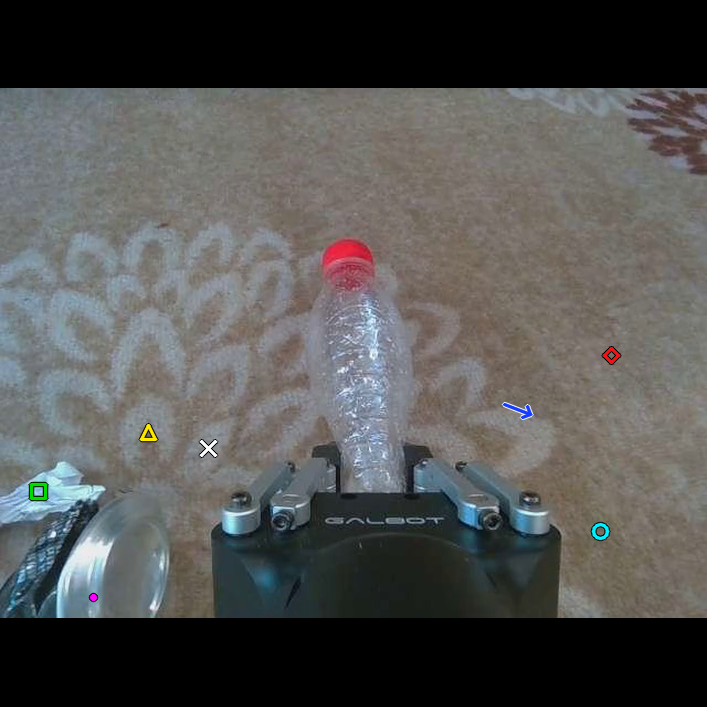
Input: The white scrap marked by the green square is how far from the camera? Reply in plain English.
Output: From the lens, the white scrap marked by the green square is about 8.2 inches away.
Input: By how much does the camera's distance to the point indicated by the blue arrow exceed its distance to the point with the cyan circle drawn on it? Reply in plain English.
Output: Seen from the camera, the point indicated by the blue arrow lies further off than the point with the cyan circle drawn on it by about 1.4 inches.
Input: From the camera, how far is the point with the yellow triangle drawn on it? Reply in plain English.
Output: The z-distance from the camera to the point with the yellow triangle drawn on it is 9.6 inches.
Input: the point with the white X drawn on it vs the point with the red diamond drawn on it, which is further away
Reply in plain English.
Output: Between the point with the white X drawn on it and the point with the red diamond drawn on it, the one lying at greater depth is the point with the red diamond drawn on it.
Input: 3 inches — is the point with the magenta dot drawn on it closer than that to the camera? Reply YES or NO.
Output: NO
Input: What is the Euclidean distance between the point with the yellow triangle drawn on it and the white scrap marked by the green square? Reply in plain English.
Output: distance from the point with the yellow triangle drawn on it to the white scrap marked by the green square is roughly 2.2 inches
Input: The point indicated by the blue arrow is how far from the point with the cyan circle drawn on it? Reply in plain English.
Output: Measured in 3D, the distance from the point with the cyan circle drawn on it to the point indicated by the blue arrow is 2.9 inches.
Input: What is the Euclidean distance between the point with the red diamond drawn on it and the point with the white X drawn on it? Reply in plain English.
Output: distance from the point with the red diamond drawn on it to the point with the white X drawn on it is roughly 10.8 inches
